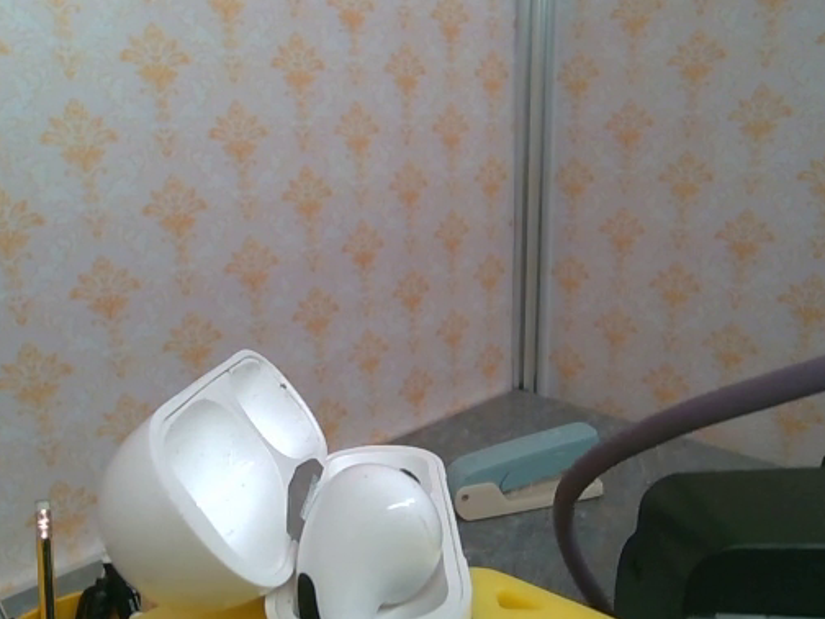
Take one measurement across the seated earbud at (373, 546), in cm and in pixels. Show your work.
Real size ≈ 1.5 cm
Edge pixels: (300, 543), (441, 549)
Size in pixels = √((441 - 300)² + (549 - 543)²) = 141 px
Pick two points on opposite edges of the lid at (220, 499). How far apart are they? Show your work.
Real size ≈ 2.1 cm
Edge pixels: (158, 410), (280, 584)
Size in pixels = √((280 - 158)² + (584 - 410)²) = 213 px
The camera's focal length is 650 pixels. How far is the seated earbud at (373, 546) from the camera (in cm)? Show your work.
Distance from the camera = focal length · real size / size in pixels = 650 · 1.5 / 141 = 6.9 cm
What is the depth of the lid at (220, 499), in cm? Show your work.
Distance from the camera = focal length · real size / size in pixels = 650 · 2.1 / 213 = 6.4 cm
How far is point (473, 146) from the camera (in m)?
0.804
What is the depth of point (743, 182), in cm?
67.6
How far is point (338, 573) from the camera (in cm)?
6.5
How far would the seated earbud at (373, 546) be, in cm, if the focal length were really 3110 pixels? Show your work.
Distance from the camera = focal length · real size / size in pixels = 3110 · 1.5 / 141 = 33.1 cm
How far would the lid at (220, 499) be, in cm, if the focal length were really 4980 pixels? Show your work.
Distance from the camera = focal length · real size / size in pixels = 4980 · 2.1 / 213 = 49.1 cm
